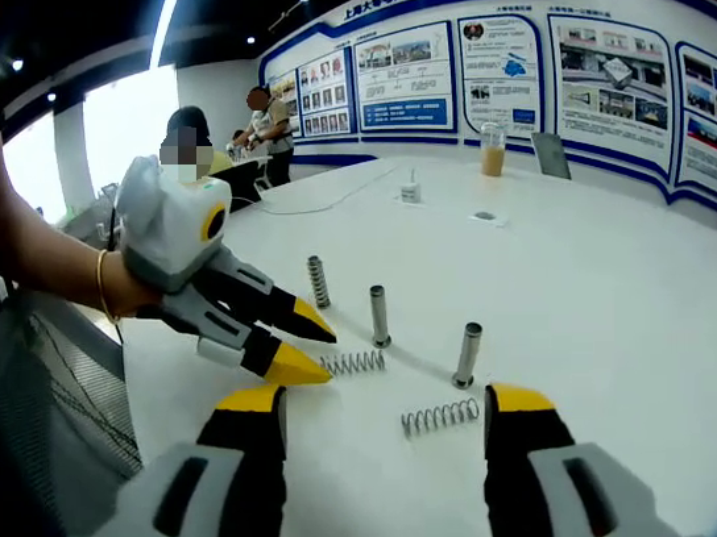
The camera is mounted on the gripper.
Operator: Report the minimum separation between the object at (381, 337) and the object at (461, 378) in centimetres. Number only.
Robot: 6.6
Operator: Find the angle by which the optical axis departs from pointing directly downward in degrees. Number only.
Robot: 60
